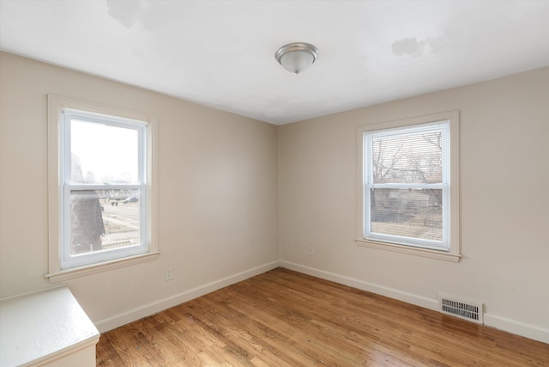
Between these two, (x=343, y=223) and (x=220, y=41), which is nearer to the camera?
(x=220, y=41)

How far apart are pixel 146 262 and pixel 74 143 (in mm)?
1344

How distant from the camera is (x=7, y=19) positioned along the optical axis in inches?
62.1

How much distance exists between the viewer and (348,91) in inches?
111

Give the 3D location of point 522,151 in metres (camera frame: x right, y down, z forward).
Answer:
(2.26, -0.29, 2.36)

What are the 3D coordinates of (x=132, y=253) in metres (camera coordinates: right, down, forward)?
(-1.47, 0.73, 2.69)

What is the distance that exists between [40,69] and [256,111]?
2.21 metres

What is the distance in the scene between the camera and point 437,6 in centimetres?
147

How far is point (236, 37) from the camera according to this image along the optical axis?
1778 millimetres

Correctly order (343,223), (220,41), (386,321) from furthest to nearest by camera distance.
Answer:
(343,223) > (386,321) > (220,41)

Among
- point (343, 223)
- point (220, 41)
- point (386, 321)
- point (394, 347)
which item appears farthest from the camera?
point (343, 223)

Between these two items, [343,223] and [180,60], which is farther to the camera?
[343,223]

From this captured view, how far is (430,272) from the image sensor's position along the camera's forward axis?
2.87m

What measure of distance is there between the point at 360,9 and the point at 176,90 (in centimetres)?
201

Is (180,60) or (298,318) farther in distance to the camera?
(298,318)

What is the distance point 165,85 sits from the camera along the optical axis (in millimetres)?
2635

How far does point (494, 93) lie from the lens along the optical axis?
2492mm

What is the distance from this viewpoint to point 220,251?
3500 millimetres

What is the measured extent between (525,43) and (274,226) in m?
3.51

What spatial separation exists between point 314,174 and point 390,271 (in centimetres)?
163

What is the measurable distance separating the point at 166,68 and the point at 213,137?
48.3 inches

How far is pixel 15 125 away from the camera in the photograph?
1999mm

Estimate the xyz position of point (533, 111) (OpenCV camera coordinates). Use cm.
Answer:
(232, -64, 232)
